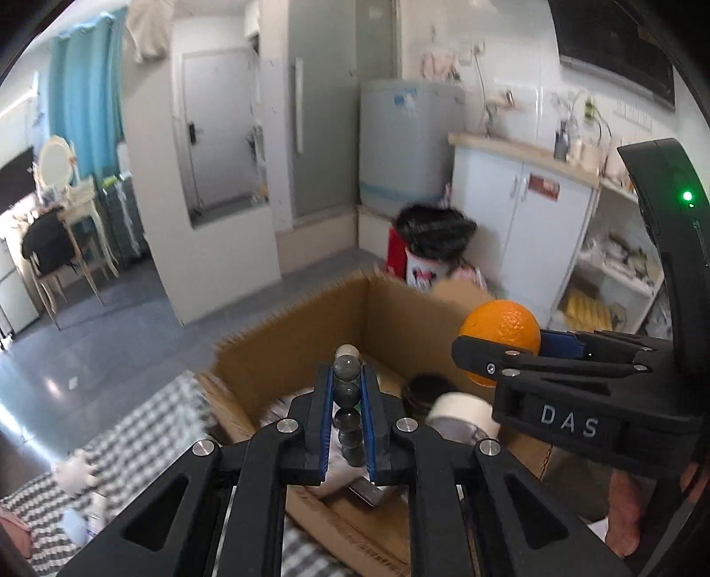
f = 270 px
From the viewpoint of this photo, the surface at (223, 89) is two thousand one hundred thirty-eight millimetres away.
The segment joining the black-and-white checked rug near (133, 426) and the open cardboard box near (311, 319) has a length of two hundred seventy-two millimetres.
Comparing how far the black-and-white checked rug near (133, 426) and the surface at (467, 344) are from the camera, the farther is the black-and-white checked rug near (133, 426).
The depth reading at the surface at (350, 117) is one thousand two hundred seventy-three millimetres.
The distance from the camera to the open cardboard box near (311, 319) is three hundred two millimetres.
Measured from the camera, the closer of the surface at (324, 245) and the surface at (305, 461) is the surface at (305, 461).
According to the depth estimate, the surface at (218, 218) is one thousand seventy-nine millimetres from the camera.
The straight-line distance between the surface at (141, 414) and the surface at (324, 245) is one thousand four hundred sixty-six millimetres.
